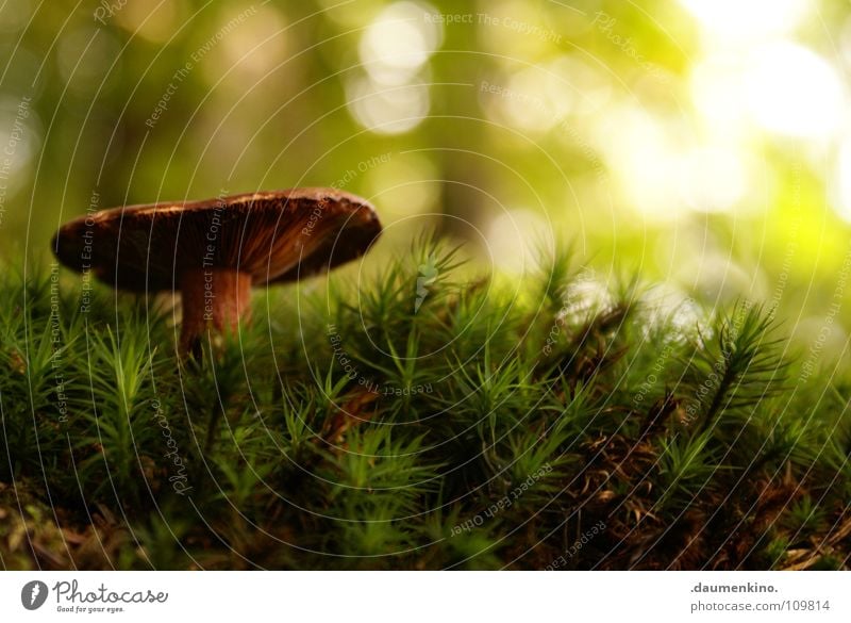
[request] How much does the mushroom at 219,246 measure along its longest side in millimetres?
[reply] 70
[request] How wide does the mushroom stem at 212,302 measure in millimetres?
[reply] 17
